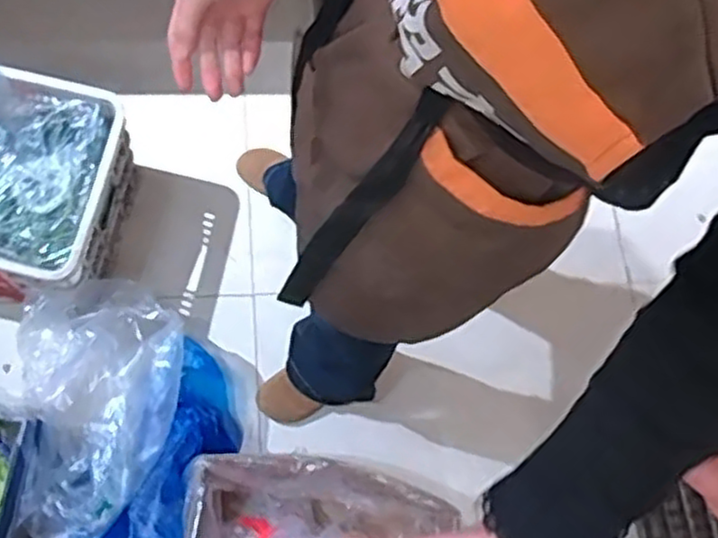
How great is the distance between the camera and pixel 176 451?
45.93 inches

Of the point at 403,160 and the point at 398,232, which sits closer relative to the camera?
the point at 403,160

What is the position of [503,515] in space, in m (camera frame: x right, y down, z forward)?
(0.089, 0.157, 0.487)

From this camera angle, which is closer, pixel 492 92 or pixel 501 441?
pixel 492 92

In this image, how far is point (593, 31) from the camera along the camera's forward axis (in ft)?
0.85

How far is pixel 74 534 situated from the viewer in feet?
3.59

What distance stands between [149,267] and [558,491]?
1148mm

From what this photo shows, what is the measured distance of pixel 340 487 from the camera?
120.7 cm

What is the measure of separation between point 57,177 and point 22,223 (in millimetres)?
102

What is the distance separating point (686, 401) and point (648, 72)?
26.6 cm

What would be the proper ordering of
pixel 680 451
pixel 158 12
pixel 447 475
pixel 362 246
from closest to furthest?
pixel 680 451 → pixel 362 246 → pixel 447 475 → pixel 158 12

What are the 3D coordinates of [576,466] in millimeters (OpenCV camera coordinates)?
(132, 122, 479)

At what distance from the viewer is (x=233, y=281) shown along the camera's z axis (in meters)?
1.52

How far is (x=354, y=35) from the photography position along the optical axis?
0.52 m

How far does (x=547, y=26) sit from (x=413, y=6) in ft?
0.30

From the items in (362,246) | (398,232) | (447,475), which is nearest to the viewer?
(398,232)

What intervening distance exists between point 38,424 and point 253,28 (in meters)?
0.85

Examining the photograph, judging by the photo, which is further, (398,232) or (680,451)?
(398,232)

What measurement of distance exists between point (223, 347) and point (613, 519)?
1.11 metres

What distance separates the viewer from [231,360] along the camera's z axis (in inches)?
58.24

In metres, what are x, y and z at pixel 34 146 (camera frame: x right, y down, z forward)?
(-0.595, -0.225, 1.234)

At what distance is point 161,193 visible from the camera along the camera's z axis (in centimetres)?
151.3

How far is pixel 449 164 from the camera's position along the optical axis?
492 millimetres
